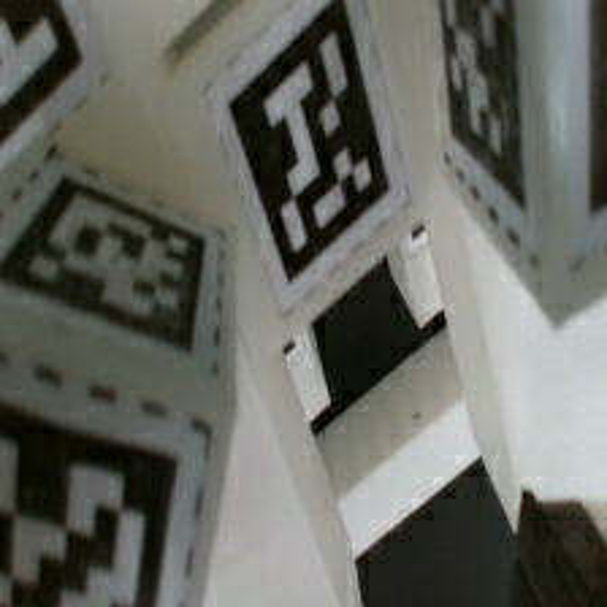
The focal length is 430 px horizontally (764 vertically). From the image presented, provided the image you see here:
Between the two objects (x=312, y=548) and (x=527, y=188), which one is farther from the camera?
(x=312, y=548)

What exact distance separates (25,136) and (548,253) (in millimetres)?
69

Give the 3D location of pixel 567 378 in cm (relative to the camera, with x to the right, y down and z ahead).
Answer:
(5.2, 0.9, 8.6)

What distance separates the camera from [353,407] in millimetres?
194

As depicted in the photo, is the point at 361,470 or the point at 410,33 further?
the point at 361,470

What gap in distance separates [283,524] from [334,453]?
0.350 feet

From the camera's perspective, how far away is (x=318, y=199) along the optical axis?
0.233 feet

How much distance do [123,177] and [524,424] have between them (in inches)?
3.15

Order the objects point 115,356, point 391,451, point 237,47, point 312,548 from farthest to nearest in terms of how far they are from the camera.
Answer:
point 391,451
point 312,548
point 237,47
point 115,356

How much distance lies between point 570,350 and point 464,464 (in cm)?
10.5

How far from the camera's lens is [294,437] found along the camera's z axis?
9.2 cm

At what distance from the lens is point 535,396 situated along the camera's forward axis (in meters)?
0.087

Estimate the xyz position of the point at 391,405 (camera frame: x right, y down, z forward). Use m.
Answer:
(0.037, 0.026, 0.187)

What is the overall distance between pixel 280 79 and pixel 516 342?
53 millimetres

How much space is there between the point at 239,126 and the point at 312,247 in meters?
0.017

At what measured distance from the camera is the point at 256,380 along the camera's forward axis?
7.7 cm

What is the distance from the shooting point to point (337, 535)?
10.9 cm

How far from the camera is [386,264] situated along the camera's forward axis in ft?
0.603

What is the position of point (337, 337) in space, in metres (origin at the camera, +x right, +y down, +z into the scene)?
(0.013, 0.010, 0.188)

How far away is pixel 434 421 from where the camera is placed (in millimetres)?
176

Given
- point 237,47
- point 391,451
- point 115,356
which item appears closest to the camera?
point 115,356

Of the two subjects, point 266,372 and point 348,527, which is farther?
point 348,527

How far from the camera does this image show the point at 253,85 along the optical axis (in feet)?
0.214
